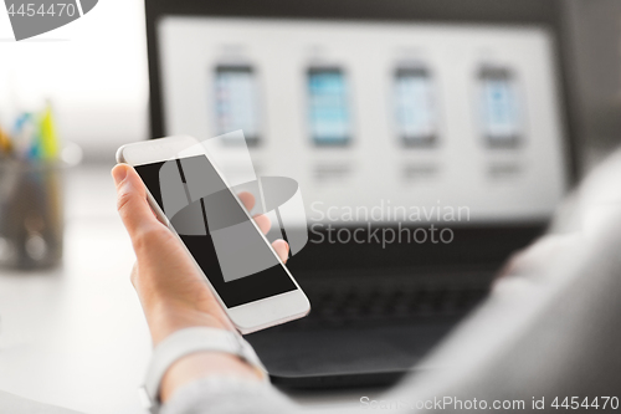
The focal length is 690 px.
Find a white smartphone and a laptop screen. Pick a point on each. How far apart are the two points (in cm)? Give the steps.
White smartphone: at (204, 236), depth ≈ 37.6 cm
Laptop screen: at (379, 113), depth ≈ 56.5 cm
Gap in the image plane ≈ 14.8 cm
Depth gap = 56.5 − 37.6 = 18.9 cm
Distance = √(gap in the image plane² + depth gap²) = √(14.8² + 18.9²) = 24.0 cm
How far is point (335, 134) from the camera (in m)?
0.56
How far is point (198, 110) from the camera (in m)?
0.54
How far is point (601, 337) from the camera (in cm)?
33.0
